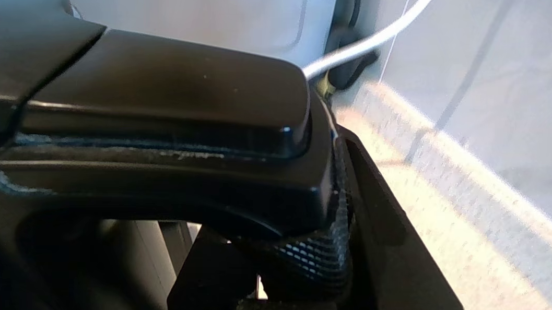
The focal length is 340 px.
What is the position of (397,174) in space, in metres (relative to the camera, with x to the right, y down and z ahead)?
(0.127, 0.020, 0.353)

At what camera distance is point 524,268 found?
0.902 feet

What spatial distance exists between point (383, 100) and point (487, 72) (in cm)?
11.6

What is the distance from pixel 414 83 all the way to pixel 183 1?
0.250 m

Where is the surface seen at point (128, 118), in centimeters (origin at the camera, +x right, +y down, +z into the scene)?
(-2.3, -0.6, 5.2)

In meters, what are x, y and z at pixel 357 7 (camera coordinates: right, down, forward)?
(0.093, -0.168, 0.382)

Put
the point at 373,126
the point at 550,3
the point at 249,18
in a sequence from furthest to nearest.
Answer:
the point at 373,126 > the point at 249,18 > the point at 550,3

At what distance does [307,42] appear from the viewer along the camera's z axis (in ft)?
1.288

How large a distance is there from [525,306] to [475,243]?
0.184 feet

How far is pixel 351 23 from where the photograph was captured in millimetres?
393

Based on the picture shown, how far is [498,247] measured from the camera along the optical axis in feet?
0.954

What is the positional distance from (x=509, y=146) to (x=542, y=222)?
0.212 ft

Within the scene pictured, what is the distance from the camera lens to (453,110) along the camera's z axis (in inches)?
12.94

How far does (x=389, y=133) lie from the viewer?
0.384 metres

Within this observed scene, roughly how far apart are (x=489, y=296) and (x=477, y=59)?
0.196 metres

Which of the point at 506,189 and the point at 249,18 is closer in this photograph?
the point at 506,189

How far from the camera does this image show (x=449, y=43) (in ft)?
1.036

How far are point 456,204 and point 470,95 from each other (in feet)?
0.338

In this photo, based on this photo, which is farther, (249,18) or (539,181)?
(249,18)

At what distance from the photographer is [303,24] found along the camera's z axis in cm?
37.2

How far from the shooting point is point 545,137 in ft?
0.852

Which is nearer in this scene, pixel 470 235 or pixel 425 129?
pixel 470 235

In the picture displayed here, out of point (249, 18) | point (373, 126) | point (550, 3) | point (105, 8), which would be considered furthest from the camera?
point (373, 126)
